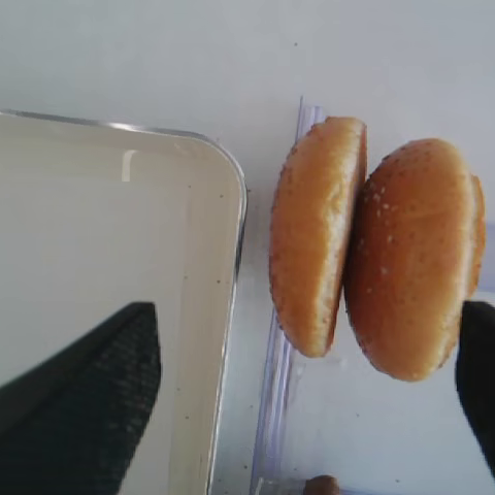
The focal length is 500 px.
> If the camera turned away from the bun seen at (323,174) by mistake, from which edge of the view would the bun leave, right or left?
Right
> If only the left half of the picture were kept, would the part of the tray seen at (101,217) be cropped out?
No
